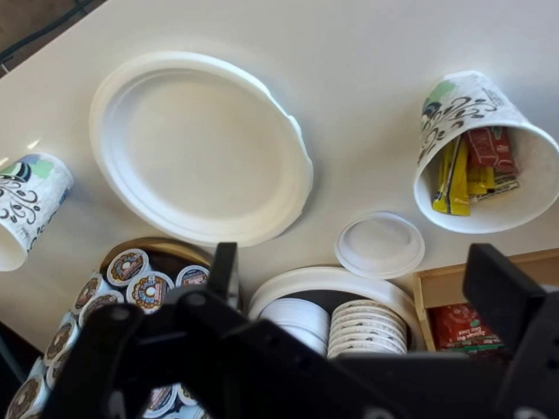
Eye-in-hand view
(1) How far away from the viewer does the lone cup at x=17, y=201 sit?
Solution: 40.7 centimeters.
(2) What's the distance to point x=527, y=112 from the camera position?
Solution: 35.3 centimeters.
(3) Please tell me whether the red packet at x=488, y=146 or point x=547, y=357 is farther from the camera.
Solution: The red packet at x=488, y=146.
(4) Is the worktop at x=360, y=34 less than 20 centimeters from the camera?
Solution: No.
